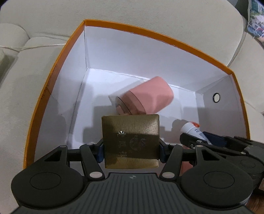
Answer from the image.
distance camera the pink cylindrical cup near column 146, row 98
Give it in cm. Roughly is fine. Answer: Somewhere near 21cm.
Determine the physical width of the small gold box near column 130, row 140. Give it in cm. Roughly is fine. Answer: Something like 6cm.
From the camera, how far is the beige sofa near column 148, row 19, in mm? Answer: Roughly 279mm.
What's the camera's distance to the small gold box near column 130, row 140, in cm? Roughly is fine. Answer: Depth: 13cm.
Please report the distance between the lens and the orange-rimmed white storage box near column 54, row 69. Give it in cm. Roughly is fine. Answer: I'd say 11cm.
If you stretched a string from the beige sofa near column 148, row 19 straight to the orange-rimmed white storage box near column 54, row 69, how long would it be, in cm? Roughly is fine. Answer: Around 30cm, point to point.
